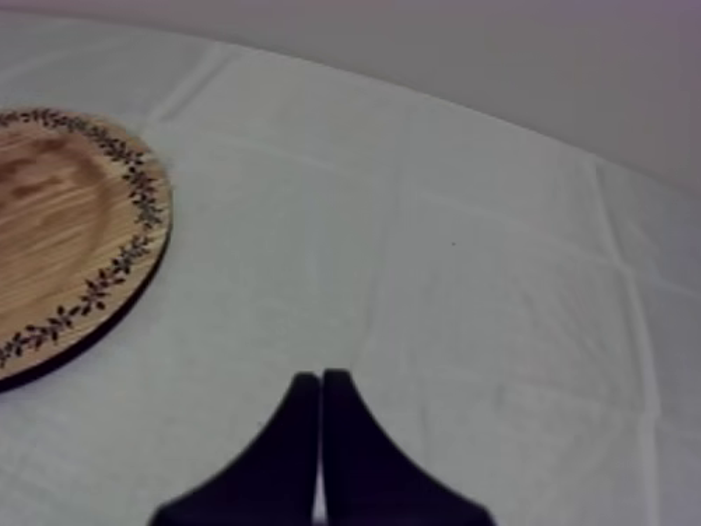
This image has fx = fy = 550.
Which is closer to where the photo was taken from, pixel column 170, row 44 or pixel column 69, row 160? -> Pixel column 69, row 160.
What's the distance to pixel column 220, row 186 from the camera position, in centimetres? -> 42.0 cm.
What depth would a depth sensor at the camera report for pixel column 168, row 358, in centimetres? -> 29.8 cm.
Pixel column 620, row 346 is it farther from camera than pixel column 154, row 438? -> Yes.
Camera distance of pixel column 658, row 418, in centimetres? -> 34.2 cm.
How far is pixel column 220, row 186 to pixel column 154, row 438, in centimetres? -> 22.0 cm.
